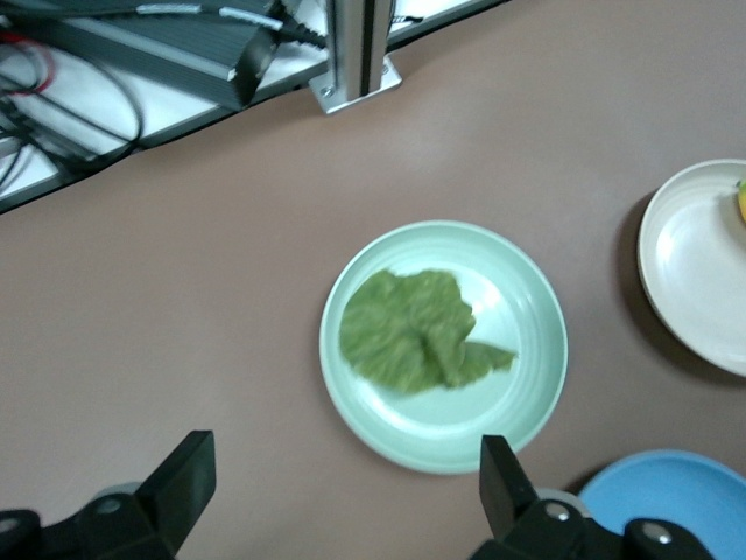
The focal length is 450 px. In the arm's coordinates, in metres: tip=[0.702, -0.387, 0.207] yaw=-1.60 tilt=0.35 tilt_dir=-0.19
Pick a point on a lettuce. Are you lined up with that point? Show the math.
Lettuce: pixel (414, 327)
Where the gripper would land: (350, 429)
Gap right in the picture ≈ 0.051 m
Gap up in the picture ≈ 0.078 m
Picture right, in the arm's axes = (cos(yaw), sin(yaw)) = (cos(-1.60), sin(-1.60)) = (-0.029, -1.000)
Picture up, in the arm's axes = (-sin(yaw), cos(yaw)) = (1.000, -0.029)
Move = gap right × picture right + gap up × picture up = 0.051 × (-0.029, -1.000) + 0.078 × (1.000, -0.029) = (0.077, -0.053) m
New position = tip + move = (0.702, -0.387) + (0.077, -0.053) = (0.779, -0.440) m
Distance to move = √(0.077² + (-0.053)²) = 0.093 m
Lined up (within 0.02 m)? 0.093 ≥ 0.02, so no
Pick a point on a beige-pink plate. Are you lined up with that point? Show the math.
Beige-pink plate: pixel (681, 251)
Where the gripper would land: (350, 429)
Gap right in the picture ≈ 0.301 m
Gap up in the picture ≈ 0.149 m
Picture right, in the arm's axes = (cos(yaw), sin(yaw)) = (cos(-1.60), sin(-1.60)) = (-0.029, -1.000)
Picture up, in the arm's axes = (-sin(yaw), cos(yaw)) = (1.000, -0.029)
Move = gap right × picture right + gap up × picture up = 0.301 × (-0.029, -1.000) + 0.149 × (1.000, -0.029) = (0.140, -0.305) m
New position = tip + move = (0.702, -0.387) + (0.140, -0.305) = (0.842, -0.692) m
Distance to move = √(0.140² + (-0.305)²) = 0.336 m
Lined up (within 0.02 m)? 0.336 ≥ 0.02, so no
